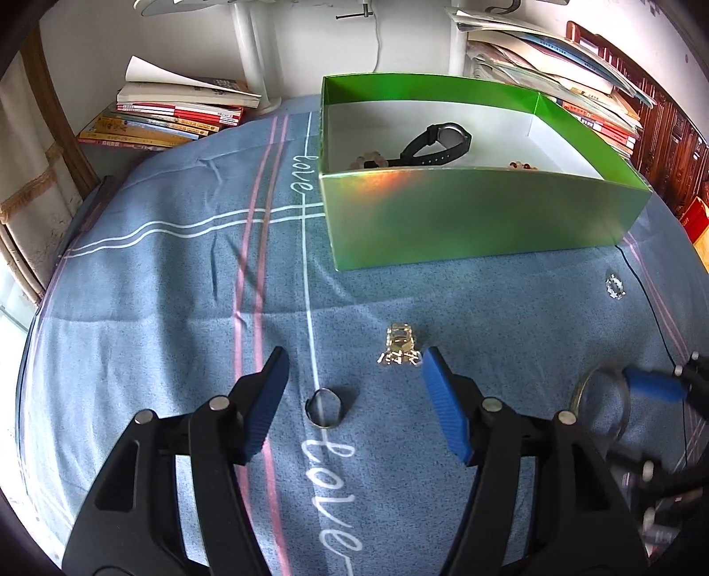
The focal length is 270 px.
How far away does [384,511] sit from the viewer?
0.094 metres

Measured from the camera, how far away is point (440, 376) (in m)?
0.096

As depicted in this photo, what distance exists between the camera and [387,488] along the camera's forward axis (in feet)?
0.332

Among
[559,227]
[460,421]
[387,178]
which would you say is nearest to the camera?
[460,421]

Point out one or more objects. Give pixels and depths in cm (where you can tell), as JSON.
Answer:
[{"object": "black watch", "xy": [437, 142], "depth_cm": 25.0}, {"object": "thin black cable", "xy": [651, 306]}, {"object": "white lamp post", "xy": [251, 49]}, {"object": "small dark ring", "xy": [322, 408]}, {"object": "green box", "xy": [483, 226], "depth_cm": 14.5}, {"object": "gold brooch", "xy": [400, 346], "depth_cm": 12.9}]

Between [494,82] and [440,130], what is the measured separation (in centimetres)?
11.4

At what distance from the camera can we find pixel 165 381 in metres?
0.132

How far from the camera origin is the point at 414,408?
12.4cm

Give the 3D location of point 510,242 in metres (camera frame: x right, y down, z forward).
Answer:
(0.104, -0.026, 0.159)

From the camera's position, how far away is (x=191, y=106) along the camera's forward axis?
0.273 m

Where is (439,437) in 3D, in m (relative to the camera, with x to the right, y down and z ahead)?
(0.042, 0.077, 0.114)

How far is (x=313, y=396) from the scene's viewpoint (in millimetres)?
129

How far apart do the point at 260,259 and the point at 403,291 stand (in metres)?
0.100

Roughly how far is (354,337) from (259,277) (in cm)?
7.7

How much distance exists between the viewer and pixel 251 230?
0.656 ft

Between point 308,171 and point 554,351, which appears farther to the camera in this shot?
point 308,171

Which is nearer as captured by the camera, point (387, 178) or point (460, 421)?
point (460, 421)

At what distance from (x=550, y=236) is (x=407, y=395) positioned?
147 mm
